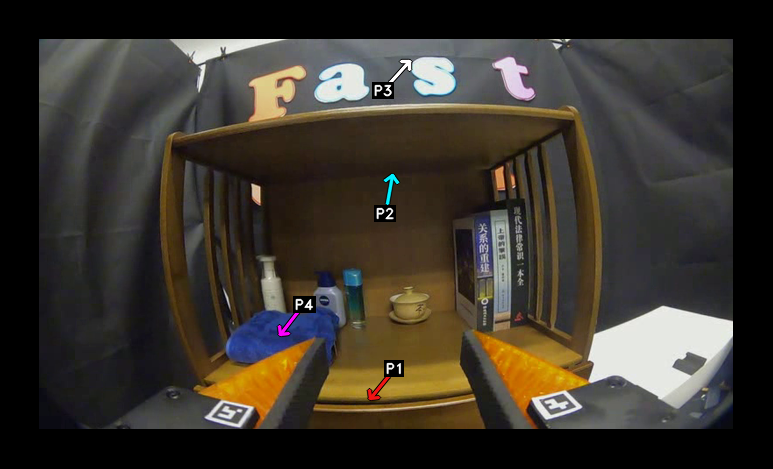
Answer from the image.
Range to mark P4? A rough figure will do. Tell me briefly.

Close to 0.40 meters.

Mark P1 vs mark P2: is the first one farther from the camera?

no

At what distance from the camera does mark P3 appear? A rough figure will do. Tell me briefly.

Somewhere near 1.01 meters.

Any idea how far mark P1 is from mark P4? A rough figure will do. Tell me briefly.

approx 0.18 meters

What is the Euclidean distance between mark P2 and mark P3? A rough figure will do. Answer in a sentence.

That's roughly 0.77 meters.

